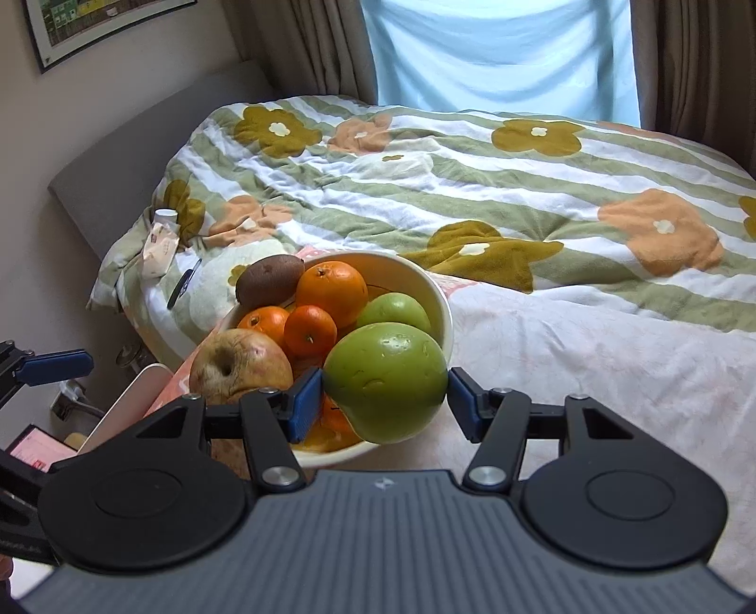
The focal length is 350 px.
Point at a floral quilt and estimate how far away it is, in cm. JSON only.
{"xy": [613, 216], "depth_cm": 59.0}
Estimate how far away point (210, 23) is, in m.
1.14
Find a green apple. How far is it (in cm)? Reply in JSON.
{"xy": [384, 374], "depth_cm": 12.0}
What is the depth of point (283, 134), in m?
1.11
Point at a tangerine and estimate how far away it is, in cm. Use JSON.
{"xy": [334, 286], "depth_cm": 27.4}
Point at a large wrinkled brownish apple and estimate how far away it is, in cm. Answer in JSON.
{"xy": [237, 361], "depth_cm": 19.7}
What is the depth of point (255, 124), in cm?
108.5
